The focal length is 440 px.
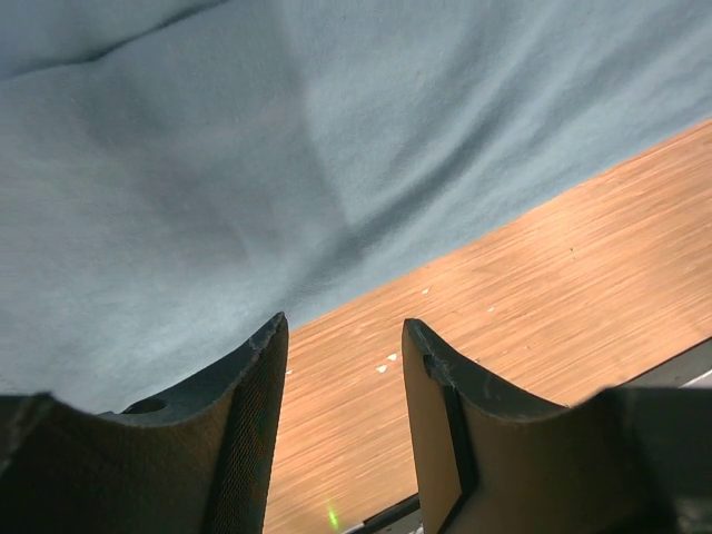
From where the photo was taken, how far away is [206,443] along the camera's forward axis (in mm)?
61

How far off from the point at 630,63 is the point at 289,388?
220 millimetres

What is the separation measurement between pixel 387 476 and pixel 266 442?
1.044ft

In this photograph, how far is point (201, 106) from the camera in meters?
0.126

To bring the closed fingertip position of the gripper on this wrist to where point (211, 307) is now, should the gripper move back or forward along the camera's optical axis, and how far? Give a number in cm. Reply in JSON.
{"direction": "forward", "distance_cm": 2.9}

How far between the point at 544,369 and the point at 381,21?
12.60 inches

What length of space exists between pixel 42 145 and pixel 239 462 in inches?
3.97

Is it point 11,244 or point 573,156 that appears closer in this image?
point 11,244

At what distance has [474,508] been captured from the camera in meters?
0.069

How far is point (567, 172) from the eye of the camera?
208mm

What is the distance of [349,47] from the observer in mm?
131

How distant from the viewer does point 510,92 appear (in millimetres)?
165

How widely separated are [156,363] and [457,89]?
0.538 ft

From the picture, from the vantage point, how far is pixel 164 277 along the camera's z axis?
0.160 m

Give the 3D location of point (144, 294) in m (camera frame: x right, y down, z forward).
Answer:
(-0.079, 0.009, 0.161)

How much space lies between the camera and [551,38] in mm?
156

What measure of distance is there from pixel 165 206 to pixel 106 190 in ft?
0.057

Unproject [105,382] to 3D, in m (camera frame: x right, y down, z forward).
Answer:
(-0.106, 0.048, 0.183)

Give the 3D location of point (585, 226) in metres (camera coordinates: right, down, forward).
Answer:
(0.129, -0.024, 0.245)

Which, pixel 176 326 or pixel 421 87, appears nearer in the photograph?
pixel 421 87

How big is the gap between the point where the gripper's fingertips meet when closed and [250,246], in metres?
0.049

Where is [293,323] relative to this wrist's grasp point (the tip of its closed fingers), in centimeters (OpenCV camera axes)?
(-2.6, 0.7, 5.4)

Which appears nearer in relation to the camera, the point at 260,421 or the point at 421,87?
the point at 260,421

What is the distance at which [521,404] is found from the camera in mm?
73

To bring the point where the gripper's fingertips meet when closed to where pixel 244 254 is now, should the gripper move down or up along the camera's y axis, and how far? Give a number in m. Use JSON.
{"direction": "up", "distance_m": 0.024}

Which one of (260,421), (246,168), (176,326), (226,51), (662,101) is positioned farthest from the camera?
(662,101)

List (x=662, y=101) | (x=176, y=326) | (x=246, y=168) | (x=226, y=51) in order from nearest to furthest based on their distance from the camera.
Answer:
(x=226, y=51) < (x=246, y=168) < (x=176, y=326) < (x=662, y=101)
